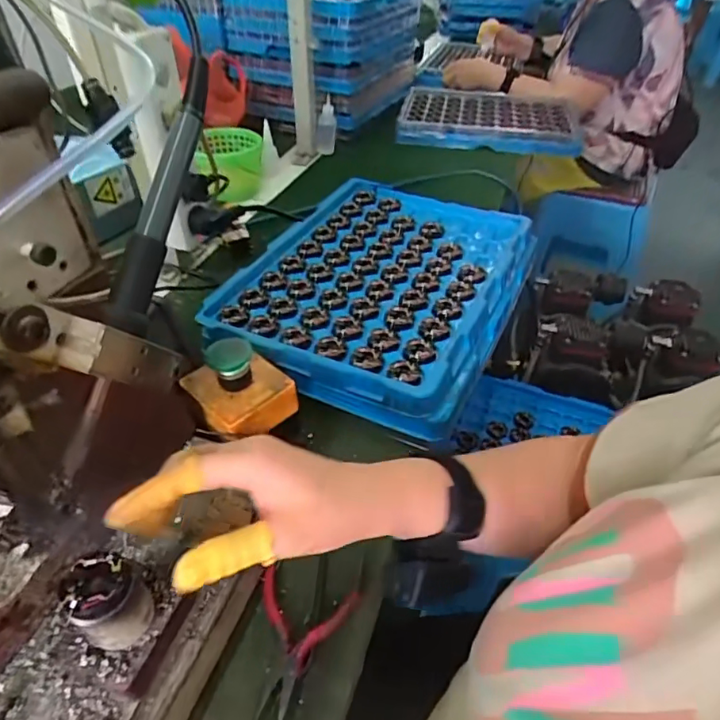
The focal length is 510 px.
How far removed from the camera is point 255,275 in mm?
588

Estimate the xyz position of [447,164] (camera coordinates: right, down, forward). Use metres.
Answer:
(0.198, -0.442, 1.158)

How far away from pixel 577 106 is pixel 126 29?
3.459 feet

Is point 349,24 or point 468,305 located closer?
point 468,305

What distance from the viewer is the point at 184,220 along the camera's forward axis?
629mm

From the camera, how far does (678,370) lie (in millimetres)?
896

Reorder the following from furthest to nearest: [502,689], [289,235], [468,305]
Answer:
[289,235] > [468,305] > [502,689]

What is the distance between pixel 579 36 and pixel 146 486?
138.2cm

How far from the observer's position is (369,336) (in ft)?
1.67

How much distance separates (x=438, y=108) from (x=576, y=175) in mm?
639

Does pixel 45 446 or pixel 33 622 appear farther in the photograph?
pixel 33 622

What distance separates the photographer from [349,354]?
0.49m

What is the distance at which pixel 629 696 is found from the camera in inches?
8.51

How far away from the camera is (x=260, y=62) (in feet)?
3.35

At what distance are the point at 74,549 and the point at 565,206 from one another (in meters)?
1.49

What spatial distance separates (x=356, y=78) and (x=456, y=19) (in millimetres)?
1359

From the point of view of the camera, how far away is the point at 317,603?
370 millimetres

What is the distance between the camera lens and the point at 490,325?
1.785 feet

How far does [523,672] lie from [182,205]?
0.58 m

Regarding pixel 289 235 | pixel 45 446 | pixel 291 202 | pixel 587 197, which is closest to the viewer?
pixel 45 446

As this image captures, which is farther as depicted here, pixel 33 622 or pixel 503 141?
pixel 503 141

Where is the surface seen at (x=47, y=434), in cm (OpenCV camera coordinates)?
(-13.4, 3.2, 21.9)

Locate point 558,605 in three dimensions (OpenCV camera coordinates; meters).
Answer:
(0.104, 0.129, 0.269)
